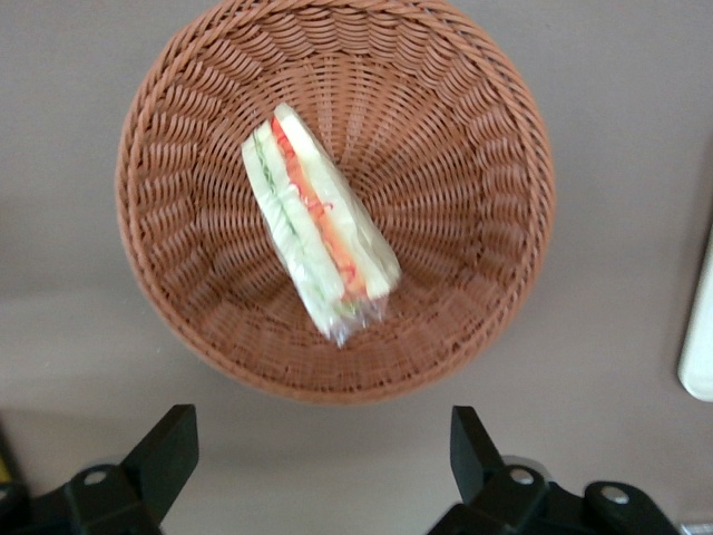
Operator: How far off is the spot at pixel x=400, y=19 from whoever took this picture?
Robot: 25.1 centimetres.
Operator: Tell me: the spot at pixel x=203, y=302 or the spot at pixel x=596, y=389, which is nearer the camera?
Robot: The spot at pixel x=203, y=302.
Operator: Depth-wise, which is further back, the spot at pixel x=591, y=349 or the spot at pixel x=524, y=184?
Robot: The spot at pixel x=591, y=349.
